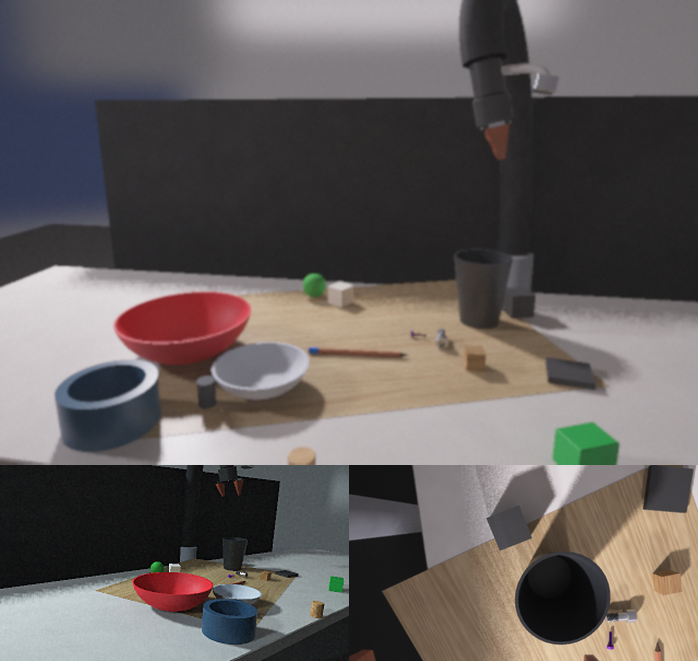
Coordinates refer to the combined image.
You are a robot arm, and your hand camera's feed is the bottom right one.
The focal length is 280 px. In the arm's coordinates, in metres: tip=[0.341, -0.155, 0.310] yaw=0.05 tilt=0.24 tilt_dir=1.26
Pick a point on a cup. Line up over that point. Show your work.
Cup: pixel (562, 597)
Spot straight below the gripper: (504, 561)
Error right in the picture ≈ 0.073 m
Error up in the picture ≈ -0.044 m
Picture right, in the arm's axes = (cos(yaw), sin(yaw)) = (cos(0.05), sin(0.05)) = (0.999, 0.050)
Picture up, in the arm's axes = (-sin(yaw), cos(yaw)) = (-0.050, 0.999)
Move = error right * picture right + error up * picture up = 0.073 * (0.999, 0.050) + (-0.044) * (-0.050, 0.999) = (0.075, -0.040) m
Goal = tip + move = (0.341, -0.155) + (0.075, -0.040) = (0.416, -0.195) m
Distance to move = sqrt(0.075^2 + (-0.040)^2) = 0.085 m
Lined up to begin with (within 0.02 m)? 0.085 >= 0.02, so no
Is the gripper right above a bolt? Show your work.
Bolt: pixel (623, 616)
Spot straight below the gripper: (504, 561)
Error right in the picture ≈ 0.153 m
Error up in the picture ≈ -0.070 m
Picture right, in the arm's axes = (cos(yaw), sin(yaw)) = (cos(0.05), sin(0.05)) = (0.999, 0.050)
Picture up, in the arm's axes = (-sin(yaw), cos(yaw)) = (-0.050, 0.999)
Move = error right * picture right + error up * picture up = 0.153 * (0.999, 0.050) + (-0.070) * (-0.050, 0.999) = (0.156, -0.062) m
Goal = tip + move = (0.341, -0.155) + (0.156, -0.062) = (0.497, -0.217) m
Distance to move = sqrt(0.156^2 + (-0.062)^2) = 0.168 m
Lined up (within 0.02 m)? 0.168 >= 0.02, so no
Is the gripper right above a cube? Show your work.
Cube: pixel (509, 528)
Spot straight below the gripper: (504, 561)
Error right in the picture ≈ 0.006 m
Error up in the picture ≈ 0.044 m
Picture right, in the arm's axes = (cos(yaw), sin(yaw)) = (cos(0.05), sin(0.05)) = (0.999, 0.050)
Picture up, in the arm's axes = (-sin(yaw), cos(yaw)) = (-0.050, 0.999)
Move = error right * picture right + error up * picture up = 0.006 * (0.999, 0.050) + 0.044 * (-0.050, 0.999) = (0.004, 0.044) m
Goal = tip + move = (0.341, -0.155) + (0.004, 0.044) = (0.345, -0.111) m
Distance to move = sqrt(0.004^2 + 0.044^2) = 0.044 m
Lined up (within 0.02 m)? 0.044 >= 0.02, so no
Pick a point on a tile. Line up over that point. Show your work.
Tile: pixel (667, 488)
Spot straight below the gripper: (504, 561)
Error right in the picture ≈ 0.201 m
Error up in the picture ≈ 0.093 m
Picture right, in the arm's axes = (cos(yaw), sin(yaw)) = (cos(0.05), sin(0.05)) = (0.999, 0.050)
Picture up, in the arm's axes = (-sin(yaw), cos(yaw)) = (-0.050, 0.999)
Move = error right * picture right + error up * picture up = 0.201 * (0.999, 0.050) + 0.093 * (-0.050, 0.999) = (0.196, 0.103) m
Goal = tip + move = (0.341, -0.155) + (0.196, 0.103) = (0.537, -0.052) m
Distance to move = sqrt(0.196^2 + 0.103^2) = 0.221 m
Lined up to begin with (within 0.02 m)? 0.221 >= 0.02, so no
